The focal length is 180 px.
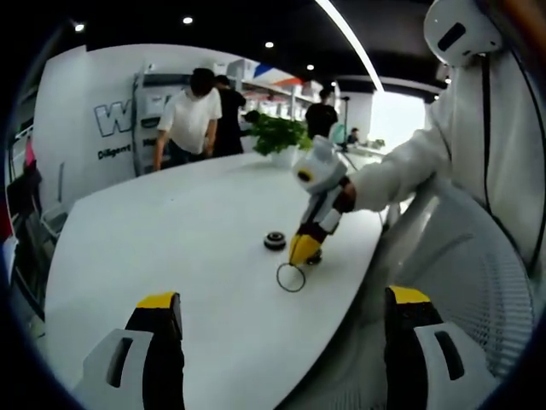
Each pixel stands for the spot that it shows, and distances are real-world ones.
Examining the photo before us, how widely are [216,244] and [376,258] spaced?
0.343 meters

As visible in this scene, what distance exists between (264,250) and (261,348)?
189mm

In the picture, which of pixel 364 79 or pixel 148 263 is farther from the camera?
pixel 364 79

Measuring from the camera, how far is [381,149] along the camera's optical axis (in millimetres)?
3538

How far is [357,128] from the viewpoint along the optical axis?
177.84 inches

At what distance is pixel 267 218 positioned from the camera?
0.451 m

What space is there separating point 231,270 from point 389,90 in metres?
5.660

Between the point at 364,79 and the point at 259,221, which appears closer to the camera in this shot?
the point at 259,221

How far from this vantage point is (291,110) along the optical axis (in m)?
3.335

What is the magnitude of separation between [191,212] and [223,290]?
29.6 centimetres

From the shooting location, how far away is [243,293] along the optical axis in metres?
0.239

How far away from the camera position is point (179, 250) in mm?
312

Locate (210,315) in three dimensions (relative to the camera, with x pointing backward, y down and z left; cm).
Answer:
(-19.8, 14.0, 9.0)

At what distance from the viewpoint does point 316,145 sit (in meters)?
0.256

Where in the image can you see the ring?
(291,277)

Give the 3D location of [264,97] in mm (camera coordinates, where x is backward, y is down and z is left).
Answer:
(-3143, -2237, 295)

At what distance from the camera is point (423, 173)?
10.45 inches

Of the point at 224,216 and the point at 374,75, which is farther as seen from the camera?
the point at 374,75
